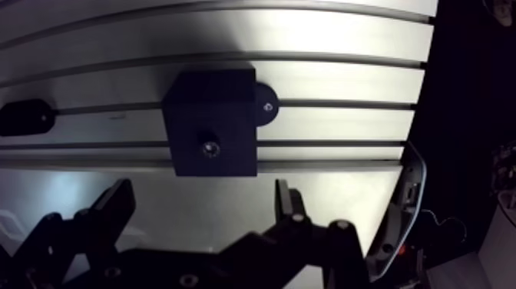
Query: Please work out how wide the dark blue cube-shaped block located at (208, 101) is. Answer in centimetres. Digits only.
Result: 7.2
Query: The dark blue cube-shaped block located at (208, 101) — depth? Answer in centimetres. Digits only.
Result: 22.2
